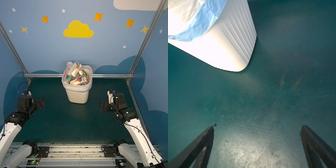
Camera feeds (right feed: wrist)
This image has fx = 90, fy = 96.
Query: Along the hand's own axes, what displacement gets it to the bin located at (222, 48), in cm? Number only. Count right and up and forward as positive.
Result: -7.7, +4.5, +17.3
